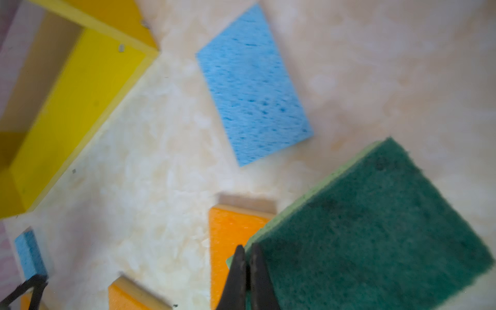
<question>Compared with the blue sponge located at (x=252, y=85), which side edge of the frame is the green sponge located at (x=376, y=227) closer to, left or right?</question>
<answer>right</answer>
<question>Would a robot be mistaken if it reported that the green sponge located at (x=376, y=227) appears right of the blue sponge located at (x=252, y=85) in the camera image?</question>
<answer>no</answer>
